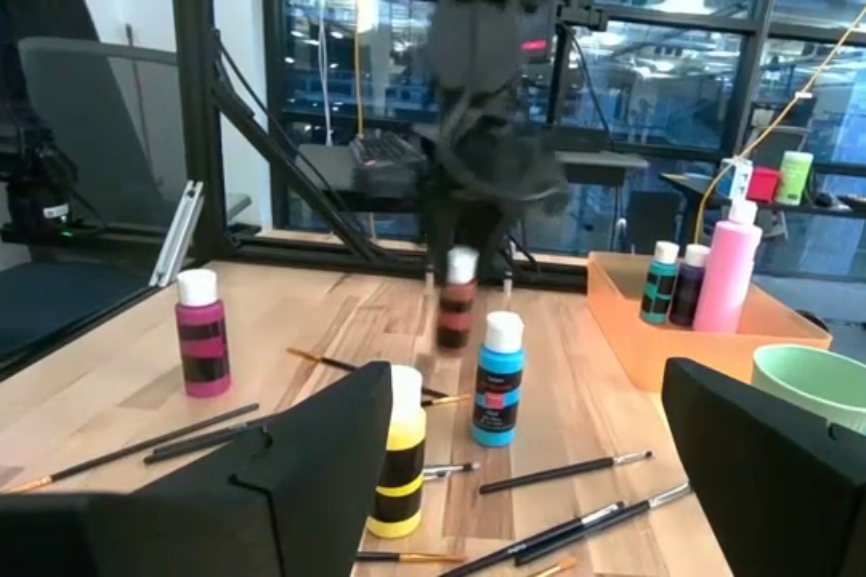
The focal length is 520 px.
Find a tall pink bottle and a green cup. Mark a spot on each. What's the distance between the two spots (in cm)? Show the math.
Tall pink bottle: pixel (736, 233), depth ≈ 57.7 cm
Green cup: pixel (807, 375), depth ≈ 35.1 cm
Difference in the image plane ≈ 13.5 cm
Depth difference = 57.7 - 35.1 = 22.6 cm
Straight-line distance = √(difference in the image plane² + depth difference²) = √(13.5² + 22.6²) = 26.3 cm
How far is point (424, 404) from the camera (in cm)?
43.5
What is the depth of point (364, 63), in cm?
317.7
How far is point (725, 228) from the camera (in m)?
0.58
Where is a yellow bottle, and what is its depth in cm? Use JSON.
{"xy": [393, 520], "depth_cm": 29.8}
